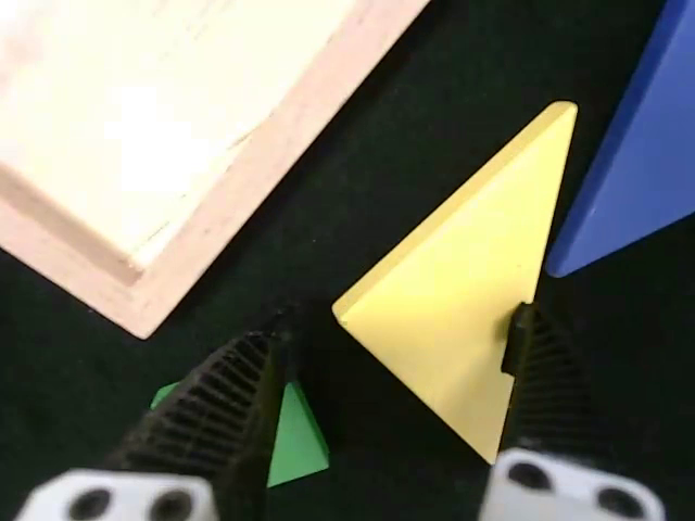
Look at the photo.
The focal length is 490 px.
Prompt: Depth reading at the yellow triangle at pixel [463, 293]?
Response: 122 mm

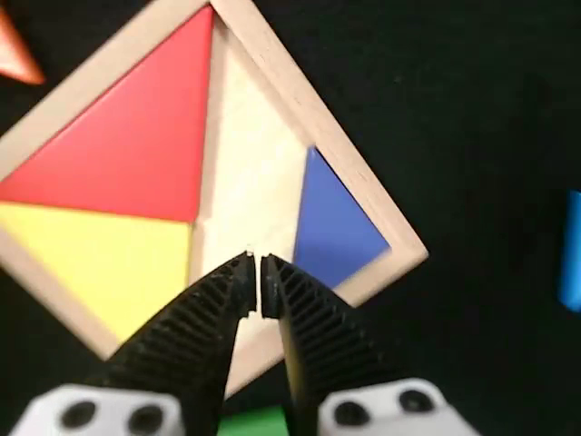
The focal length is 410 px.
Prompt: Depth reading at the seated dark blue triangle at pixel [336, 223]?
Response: 155 mm

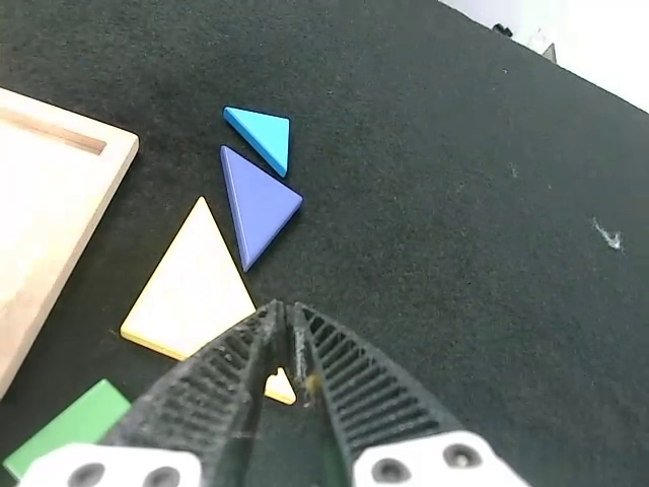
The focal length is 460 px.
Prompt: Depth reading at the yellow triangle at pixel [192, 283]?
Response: 186 mm

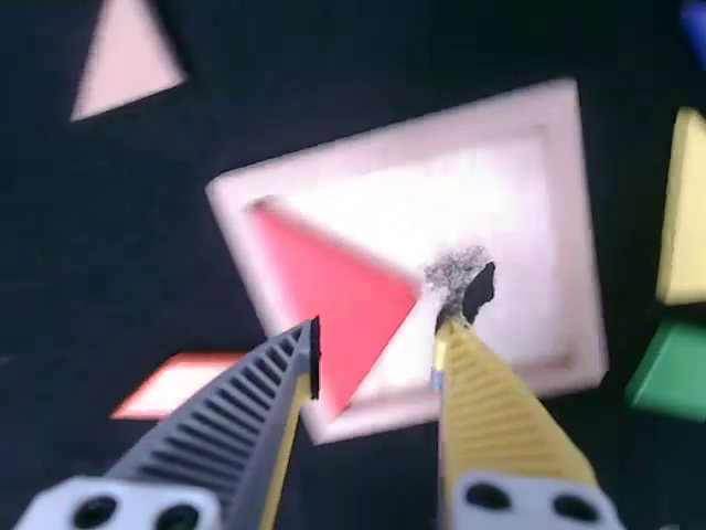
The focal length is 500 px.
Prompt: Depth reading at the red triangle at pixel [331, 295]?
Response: 177 mm

